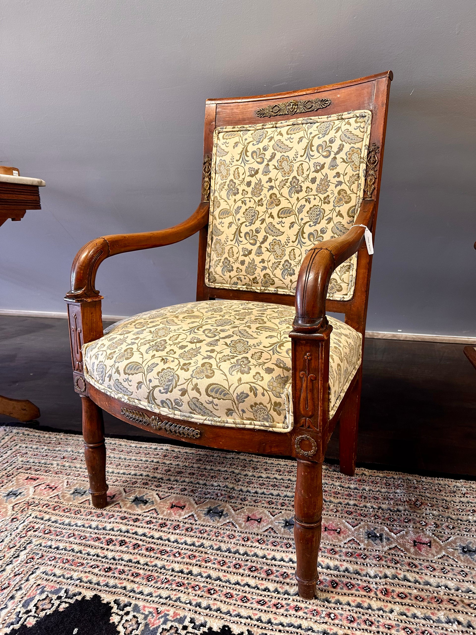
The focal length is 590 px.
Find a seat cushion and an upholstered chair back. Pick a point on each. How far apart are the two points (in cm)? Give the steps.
Seat cushion: at (214, 363), depth: about 112.2 cm
Upholstered chair back: at (283, 199), depth: about 152.4 cm
Difference across the image: about 42.1 cm
Depth difference = 152.4 - 112.2 = 40.2 cm
Total distance = sqrt(difference across the image^2 + depth difference^2) = sqrt(42.1^2 + 40.2^2) = 58.2 cm
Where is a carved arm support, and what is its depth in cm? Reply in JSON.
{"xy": [318, 339], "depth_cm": 102.2}
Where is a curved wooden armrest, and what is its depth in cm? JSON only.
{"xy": [123, 246], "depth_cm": 139.1}
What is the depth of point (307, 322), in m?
1.028
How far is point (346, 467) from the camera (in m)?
1.560
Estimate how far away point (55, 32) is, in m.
1.862
